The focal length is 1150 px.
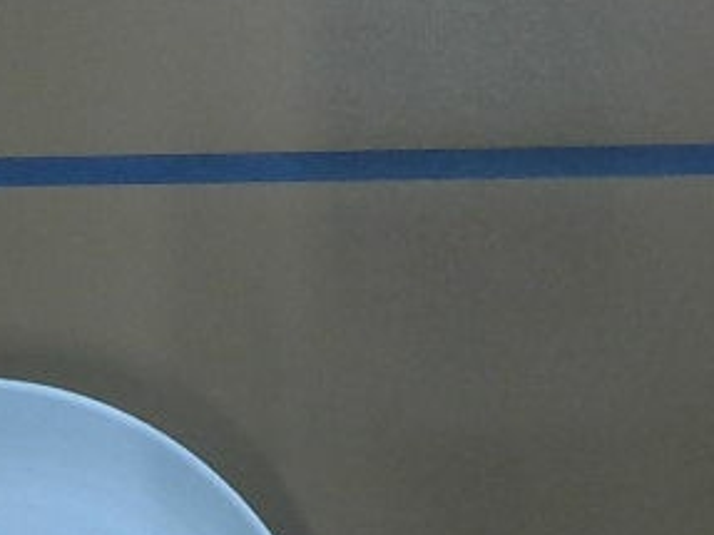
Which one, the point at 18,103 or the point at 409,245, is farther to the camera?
the point at 18,103

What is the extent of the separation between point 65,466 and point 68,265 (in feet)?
0.22

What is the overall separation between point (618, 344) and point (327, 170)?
0.11 metres

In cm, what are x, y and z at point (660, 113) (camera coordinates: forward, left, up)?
(36.3, -9.5, 4.8)

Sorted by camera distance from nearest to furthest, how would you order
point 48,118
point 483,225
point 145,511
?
point 145,511
point 483,225
point 48,118

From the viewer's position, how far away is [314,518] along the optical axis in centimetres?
34.2

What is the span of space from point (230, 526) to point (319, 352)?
0.06 m

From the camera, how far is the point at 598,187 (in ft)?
1.18

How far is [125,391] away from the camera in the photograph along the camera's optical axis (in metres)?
0.36

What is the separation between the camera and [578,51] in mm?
371

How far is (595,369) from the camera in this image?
1.131 ft

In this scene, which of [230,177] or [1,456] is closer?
[1,456]

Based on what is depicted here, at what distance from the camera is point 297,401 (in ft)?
1.15

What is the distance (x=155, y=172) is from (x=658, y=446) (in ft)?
0.59

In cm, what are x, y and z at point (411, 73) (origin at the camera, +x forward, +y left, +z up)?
(37.4, -1.8, 6.2)

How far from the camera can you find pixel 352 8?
0.38m

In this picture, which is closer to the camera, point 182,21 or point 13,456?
point 13,456

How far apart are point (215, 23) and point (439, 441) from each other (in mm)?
157

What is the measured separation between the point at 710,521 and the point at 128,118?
8.72 inches

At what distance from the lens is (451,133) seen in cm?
36.8

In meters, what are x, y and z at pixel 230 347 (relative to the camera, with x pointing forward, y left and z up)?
(0.358, 0.039, -0.025)

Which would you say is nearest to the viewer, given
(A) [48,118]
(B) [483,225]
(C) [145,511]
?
(C) [145,511]

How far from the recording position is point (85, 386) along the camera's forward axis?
35.9 cm
